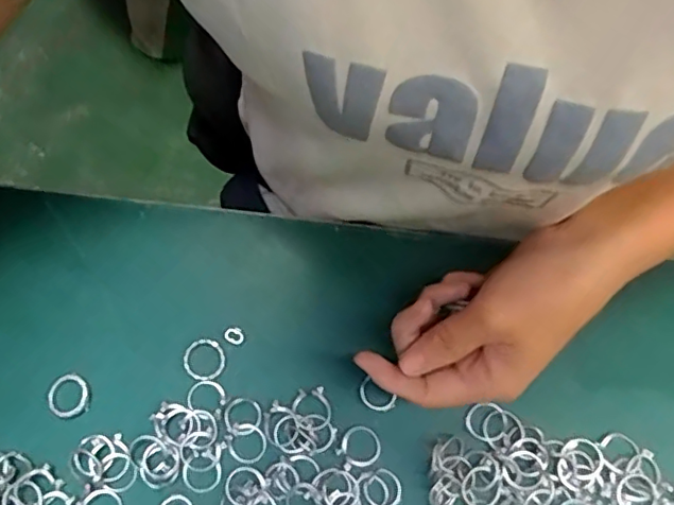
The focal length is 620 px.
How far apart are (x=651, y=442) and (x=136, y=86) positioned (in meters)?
1.132

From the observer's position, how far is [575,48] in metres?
0.214

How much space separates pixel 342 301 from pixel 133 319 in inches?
4.91

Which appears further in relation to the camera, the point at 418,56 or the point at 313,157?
the point at 313,157

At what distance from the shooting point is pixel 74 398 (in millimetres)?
342

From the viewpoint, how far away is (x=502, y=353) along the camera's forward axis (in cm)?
29.3

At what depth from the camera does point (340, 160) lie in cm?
30.9

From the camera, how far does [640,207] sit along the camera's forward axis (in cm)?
29.9

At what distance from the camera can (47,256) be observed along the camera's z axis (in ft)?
1.193

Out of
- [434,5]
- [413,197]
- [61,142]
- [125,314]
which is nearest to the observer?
[434,5]

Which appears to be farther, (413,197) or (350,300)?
(350,300)

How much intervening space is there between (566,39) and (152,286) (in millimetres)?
258

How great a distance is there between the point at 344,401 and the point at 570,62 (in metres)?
0.215

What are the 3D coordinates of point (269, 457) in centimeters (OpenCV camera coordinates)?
(-3.8, 11.4, 33.8)

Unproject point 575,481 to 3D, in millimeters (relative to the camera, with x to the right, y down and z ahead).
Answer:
(129, 124, 341)

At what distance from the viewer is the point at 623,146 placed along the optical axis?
236 mm

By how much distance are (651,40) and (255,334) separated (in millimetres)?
244

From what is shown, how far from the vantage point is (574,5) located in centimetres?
20.7

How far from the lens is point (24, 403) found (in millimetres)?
342

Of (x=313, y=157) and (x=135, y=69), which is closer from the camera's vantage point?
(x=313, y=157)

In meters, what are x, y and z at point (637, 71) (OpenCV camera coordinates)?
(0.101, -0.061, 0.215)

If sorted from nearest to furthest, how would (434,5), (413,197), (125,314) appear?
(434,5) < (413,197) < (125,314)

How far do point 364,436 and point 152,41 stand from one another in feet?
3.548
